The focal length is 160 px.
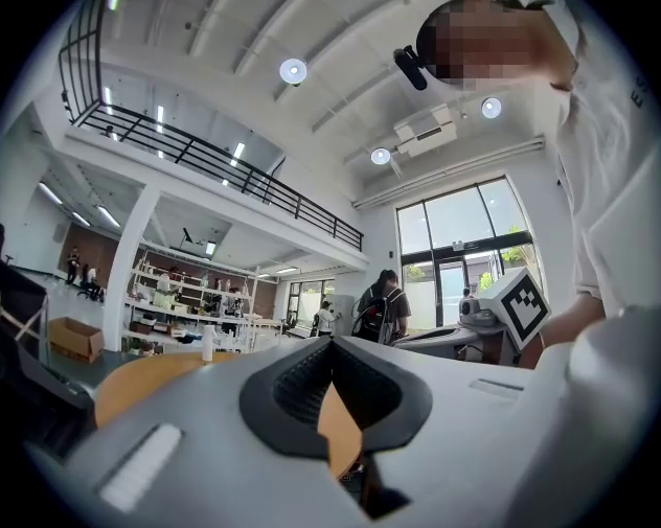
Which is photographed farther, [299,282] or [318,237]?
[299,282]

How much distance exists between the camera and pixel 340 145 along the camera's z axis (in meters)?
4.289

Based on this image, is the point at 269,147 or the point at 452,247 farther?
the point at 269,147

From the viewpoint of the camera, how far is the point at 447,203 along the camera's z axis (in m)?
3.935

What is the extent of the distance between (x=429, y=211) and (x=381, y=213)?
160.3cm

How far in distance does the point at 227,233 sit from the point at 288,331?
4910 millimetres

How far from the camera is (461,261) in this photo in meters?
3.425

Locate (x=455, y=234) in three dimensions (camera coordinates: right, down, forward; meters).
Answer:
(3.420, -0.795, 3.626)

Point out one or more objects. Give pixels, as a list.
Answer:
- table (134, 377)

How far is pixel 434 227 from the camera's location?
408.5 cm

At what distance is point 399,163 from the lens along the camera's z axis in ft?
14.888

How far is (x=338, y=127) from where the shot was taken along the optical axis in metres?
3.668

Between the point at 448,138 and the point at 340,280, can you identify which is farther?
the point at 340,280

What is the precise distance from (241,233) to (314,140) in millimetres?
3615

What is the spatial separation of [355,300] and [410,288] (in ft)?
5.692

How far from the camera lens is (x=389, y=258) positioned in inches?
181.89

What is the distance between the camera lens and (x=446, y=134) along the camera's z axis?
2.675 m

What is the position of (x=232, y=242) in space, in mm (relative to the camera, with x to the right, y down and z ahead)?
(-2579, -574, 3769)
